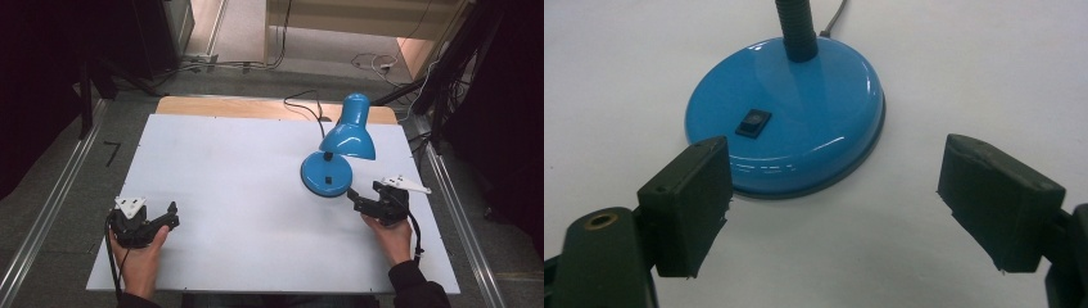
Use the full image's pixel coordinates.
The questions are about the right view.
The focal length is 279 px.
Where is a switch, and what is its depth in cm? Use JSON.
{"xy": [752, 122], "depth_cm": 17.0}
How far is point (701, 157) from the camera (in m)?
0.083
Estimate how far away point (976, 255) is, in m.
0.136
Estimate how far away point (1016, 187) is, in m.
0.070
